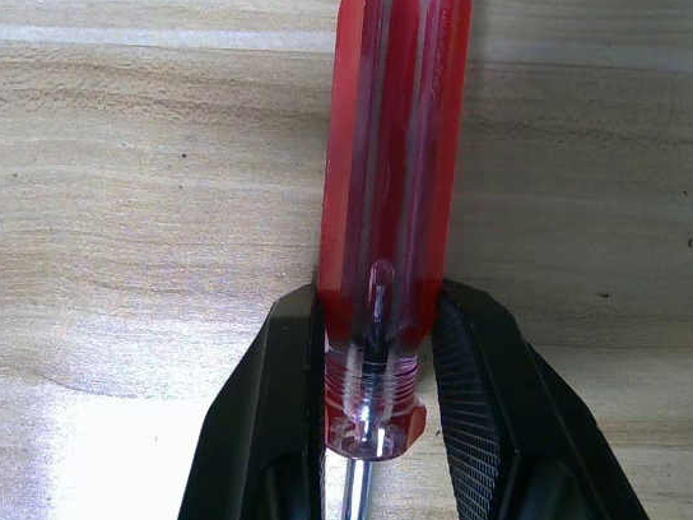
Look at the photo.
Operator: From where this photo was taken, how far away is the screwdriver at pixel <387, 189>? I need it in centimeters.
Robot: Maybe 8 centimeters.
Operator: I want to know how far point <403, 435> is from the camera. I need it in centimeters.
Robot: 10 centimeters.
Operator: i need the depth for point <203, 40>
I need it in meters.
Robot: It's roughly 0.10 meters from the lens.
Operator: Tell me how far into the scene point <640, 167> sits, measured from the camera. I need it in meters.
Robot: Estimated at 0.10 meters.
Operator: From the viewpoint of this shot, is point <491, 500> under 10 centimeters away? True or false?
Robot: true
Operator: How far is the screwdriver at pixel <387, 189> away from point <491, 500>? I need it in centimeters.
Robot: ~5 centimeters
